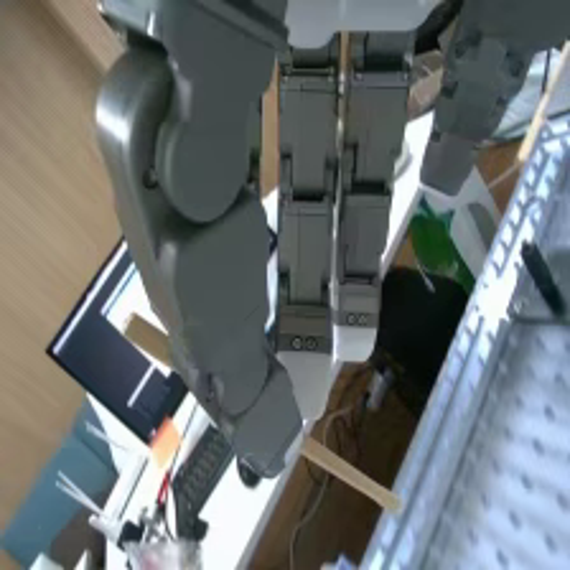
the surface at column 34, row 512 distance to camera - 1.98 m.
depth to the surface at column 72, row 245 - 2.31 m.
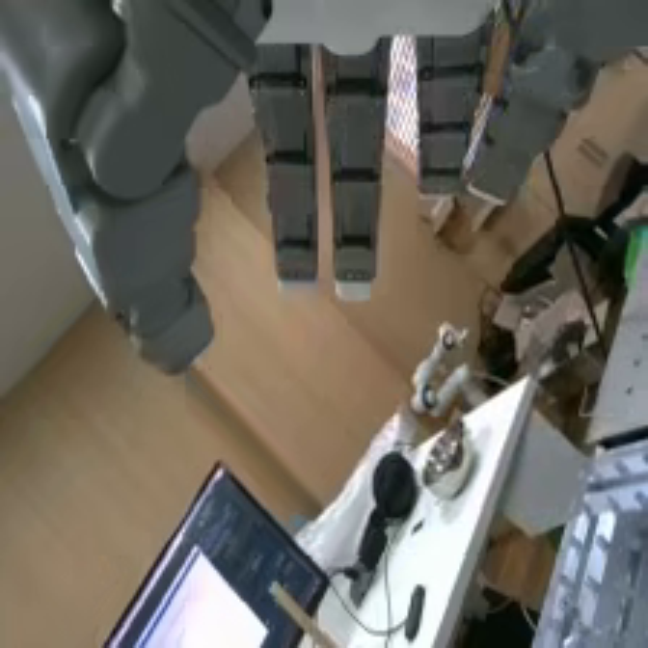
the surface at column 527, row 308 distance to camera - 2.42 m.
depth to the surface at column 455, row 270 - 3.28 m.
